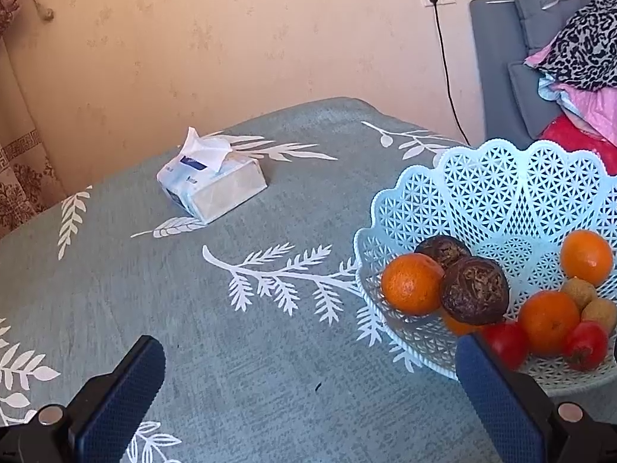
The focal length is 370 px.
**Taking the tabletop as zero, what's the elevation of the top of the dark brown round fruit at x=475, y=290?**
roughly 6.0 cm

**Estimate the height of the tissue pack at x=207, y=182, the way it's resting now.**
roughly 5.7 cm

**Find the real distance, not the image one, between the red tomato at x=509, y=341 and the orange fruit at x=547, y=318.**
roughly 2.7 cm

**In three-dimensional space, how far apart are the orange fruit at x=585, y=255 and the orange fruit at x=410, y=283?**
roughly 12.5 cm

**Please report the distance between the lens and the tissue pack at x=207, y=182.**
roughly 38.6 cm

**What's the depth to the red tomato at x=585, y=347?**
roughly 13.7 cm

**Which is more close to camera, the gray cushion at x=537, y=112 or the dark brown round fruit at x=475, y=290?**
the dark brown round fruit

